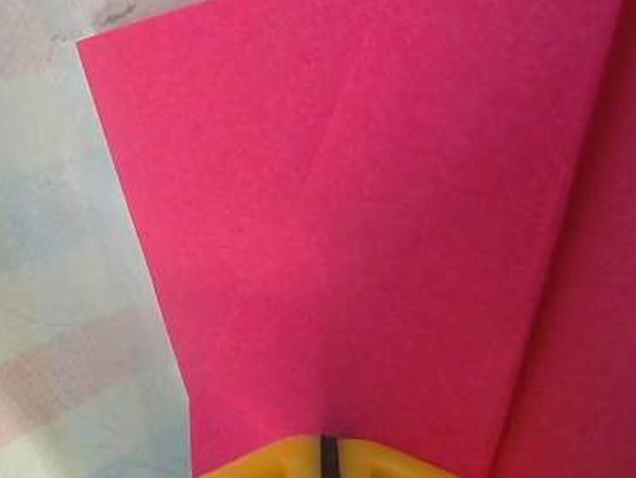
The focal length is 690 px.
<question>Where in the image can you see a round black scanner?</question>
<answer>This image doesn't seem to have a round black scanner in it.</answer>
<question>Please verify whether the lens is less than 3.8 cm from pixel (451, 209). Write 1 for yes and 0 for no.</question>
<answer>0</answer>
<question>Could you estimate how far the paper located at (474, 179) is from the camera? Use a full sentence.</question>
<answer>The paper located at (474, 179) appears at a camera distance of 6.3 cm.</answer>
